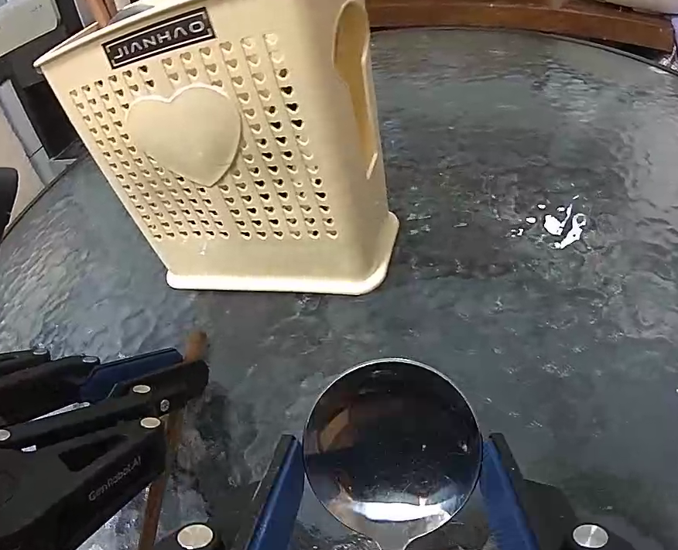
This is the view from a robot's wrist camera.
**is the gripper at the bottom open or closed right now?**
closed around an object

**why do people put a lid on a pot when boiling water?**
a lid traps the heat so the water boils faster.

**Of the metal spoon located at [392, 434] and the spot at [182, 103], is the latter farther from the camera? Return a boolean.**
True

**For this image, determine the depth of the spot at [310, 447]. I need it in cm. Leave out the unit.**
12.0

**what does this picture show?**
it shows a gripper holding a shiny metal spoon over a textured glass table, with a cream holder behind it.

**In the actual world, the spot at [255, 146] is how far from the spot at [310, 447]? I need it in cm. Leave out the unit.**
12.1

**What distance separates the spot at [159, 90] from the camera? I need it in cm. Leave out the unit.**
17.4

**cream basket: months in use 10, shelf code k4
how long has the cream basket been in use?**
10 months

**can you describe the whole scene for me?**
a cream plastic basket with small heart-shaped holes and a big heart on its side stands on a dark, rippled glass table. in front, blue and black gripper fingers hold the round, shiny head of a metal spoon. on the left, another black gripper arm is next to a thin brown stick.

